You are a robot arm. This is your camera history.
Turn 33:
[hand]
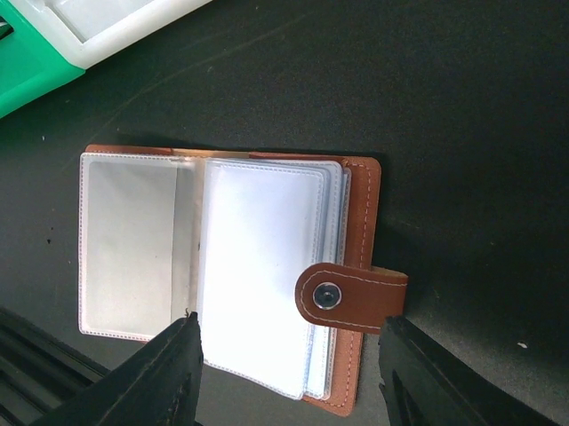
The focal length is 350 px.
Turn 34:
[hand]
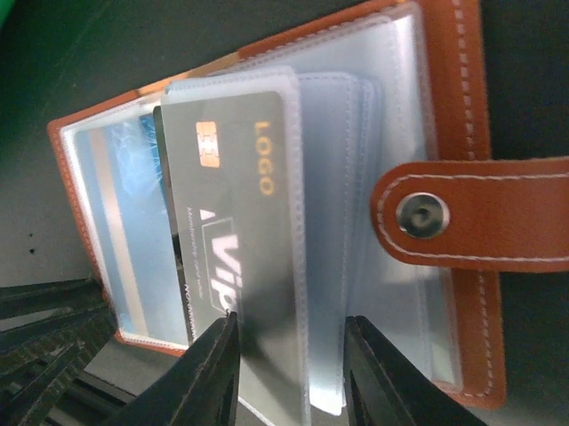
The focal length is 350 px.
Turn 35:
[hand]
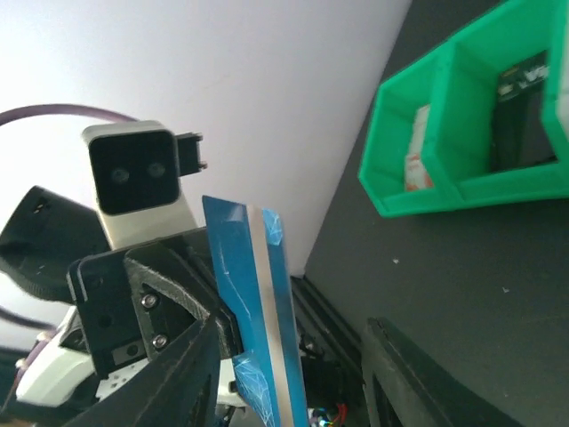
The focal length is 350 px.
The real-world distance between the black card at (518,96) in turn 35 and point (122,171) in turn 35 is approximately 38.3 cm.
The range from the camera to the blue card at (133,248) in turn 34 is 13.5 cm.
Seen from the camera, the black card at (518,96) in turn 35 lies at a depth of 35.3 cm.
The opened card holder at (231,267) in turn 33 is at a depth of 15.1 cm.
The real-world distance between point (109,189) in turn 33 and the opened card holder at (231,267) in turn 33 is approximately 7.5 cm.
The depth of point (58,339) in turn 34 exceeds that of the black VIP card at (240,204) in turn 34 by 4.8 cm.
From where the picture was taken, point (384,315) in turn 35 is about 45.4 cm away.
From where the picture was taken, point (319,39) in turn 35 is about 68.1 cm away.
